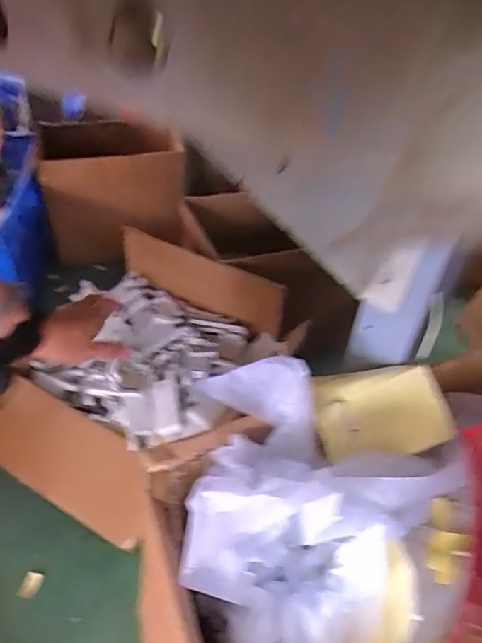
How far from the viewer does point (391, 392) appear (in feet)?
1.34

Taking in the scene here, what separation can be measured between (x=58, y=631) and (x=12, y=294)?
1.558 feet

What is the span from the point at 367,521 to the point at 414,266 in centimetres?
19.5

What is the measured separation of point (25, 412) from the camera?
79.1 centimetres

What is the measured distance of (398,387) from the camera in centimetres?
41.1

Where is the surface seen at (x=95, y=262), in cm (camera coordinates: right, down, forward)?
(-36.8, -14.8, 125.7)

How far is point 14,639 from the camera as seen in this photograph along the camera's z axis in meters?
0.63

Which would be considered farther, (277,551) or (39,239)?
(39,239)

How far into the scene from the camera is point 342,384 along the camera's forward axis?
0.41m

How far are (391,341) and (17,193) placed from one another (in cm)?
106.9

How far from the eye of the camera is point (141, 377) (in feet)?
2.49

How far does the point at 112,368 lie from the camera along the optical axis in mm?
739

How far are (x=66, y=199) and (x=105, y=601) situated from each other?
89.9 cm

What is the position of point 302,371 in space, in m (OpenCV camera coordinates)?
(0.048, 0.039, 0.372)

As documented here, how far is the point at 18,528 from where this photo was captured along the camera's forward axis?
734 millimetres

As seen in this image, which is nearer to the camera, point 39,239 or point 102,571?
point 102,571

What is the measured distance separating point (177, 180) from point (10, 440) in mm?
667

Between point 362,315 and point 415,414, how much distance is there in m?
0.10

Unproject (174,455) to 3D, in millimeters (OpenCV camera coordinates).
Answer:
(-50, 102, 363)

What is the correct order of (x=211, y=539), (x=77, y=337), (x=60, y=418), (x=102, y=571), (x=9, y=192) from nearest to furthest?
(x=211, y=539), (x=77, y=337), (x=102, y=571), (x=60, y=418), (x=9, y=192)

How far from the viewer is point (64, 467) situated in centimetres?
72.4

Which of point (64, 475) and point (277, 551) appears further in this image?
point (64, 475)

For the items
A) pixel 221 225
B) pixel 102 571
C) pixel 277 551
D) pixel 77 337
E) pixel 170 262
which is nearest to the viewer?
pixel 277 551
